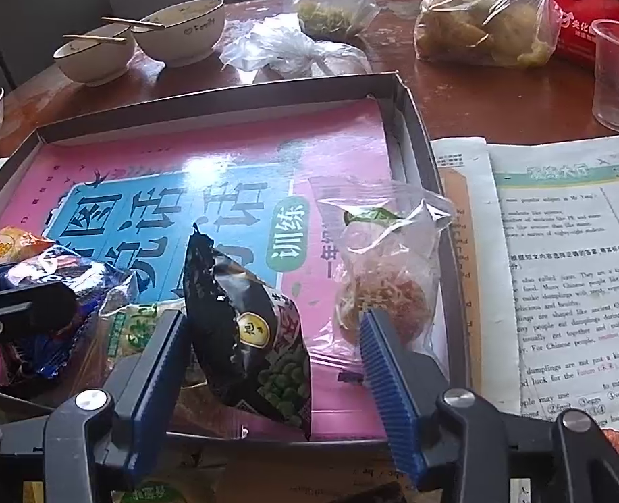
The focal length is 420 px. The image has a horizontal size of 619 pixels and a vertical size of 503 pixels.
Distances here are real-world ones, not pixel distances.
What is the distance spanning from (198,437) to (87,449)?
59mm

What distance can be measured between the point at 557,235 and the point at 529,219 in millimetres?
19

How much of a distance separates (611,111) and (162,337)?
1.123 ft

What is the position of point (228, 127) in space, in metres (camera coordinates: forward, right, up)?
(0.284, -0.058, 0.088)

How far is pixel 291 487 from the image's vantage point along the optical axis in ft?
0.454

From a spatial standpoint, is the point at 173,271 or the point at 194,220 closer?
the point at 173,271

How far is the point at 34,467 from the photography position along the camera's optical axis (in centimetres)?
6.2

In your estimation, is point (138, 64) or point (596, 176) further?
point (138, 64)

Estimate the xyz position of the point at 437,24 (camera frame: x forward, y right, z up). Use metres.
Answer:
(0.324, 0.120, 0.202)

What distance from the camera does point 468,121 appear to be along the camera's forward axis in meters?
0.279

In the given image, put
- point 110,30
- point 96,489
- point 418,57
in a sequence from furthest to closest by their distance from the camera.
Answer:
point 110,30 → point 418,57 → point 96,489

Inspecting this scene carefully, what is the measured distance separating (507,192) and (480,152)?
34 mm

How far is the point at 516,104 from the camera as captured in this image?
0.286 metres

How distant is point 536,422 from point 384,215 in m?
0.086

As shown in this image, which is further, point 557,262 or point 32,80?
point 32,80

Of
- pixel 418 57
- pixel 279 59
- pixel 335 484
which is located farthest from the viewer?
pixel 418 57

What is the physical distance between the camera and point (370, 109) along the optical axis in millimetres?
255

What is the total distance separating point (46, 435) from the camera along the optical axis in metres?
0.062

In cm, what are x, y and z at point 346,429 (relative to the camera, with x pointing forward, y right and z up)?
(13.8, 1.4, -6.3)

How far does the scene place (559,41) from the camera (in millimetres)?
310

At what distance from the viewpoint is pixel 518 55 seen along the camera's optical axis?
1.029ft

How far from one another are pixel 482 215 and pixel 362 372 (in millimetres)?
114

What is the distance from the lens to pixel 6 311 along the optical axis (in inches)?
4.63
